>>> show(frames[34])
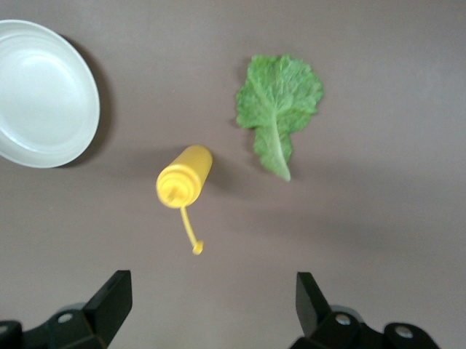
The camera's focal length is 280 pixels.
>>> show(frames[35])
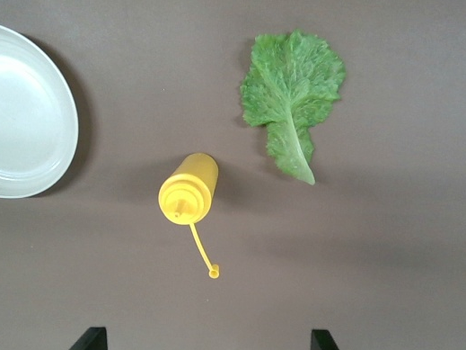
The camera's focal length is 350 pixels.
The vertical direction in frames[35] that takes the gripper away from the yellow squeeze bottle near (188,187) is down.
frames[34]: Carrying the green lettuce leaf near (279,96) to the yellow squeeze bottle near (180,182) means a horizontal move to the left in the frame.
